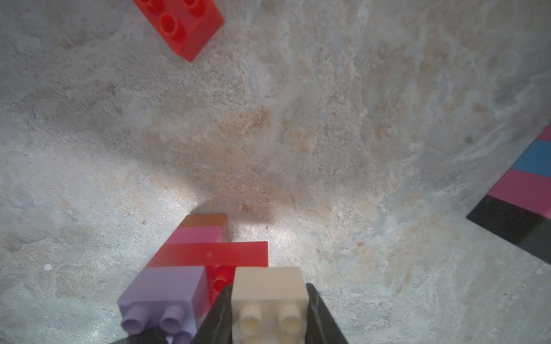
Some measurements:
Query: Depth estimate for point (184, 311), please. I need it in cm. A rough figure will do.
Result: Depth: 8 cm.
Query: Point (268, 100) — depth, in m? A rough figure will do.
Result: It's 0.13 m away.
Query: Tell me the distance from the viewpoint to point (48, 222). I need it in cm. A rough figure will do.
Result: About 17 cm from the camera.
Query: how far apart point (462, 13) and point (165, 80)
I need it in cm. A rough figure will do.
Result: Roughly 18 cm.
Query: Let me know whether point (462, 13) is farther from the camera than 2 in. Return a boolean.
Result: true
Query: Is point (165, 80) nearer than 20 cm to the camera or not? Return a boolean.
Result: true
